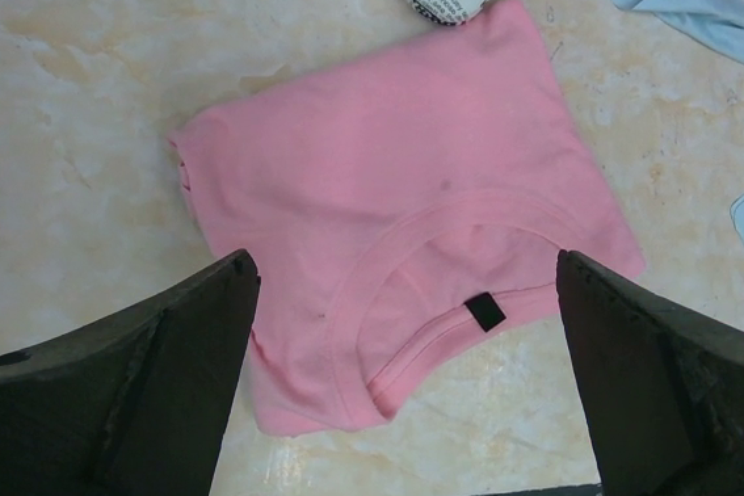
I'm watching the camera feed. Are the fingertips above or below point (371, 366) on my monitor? above
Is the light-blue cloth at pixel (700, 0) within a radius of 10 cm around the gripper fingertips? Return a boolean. false
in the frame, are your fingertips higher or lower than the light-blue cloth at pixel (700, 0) lower
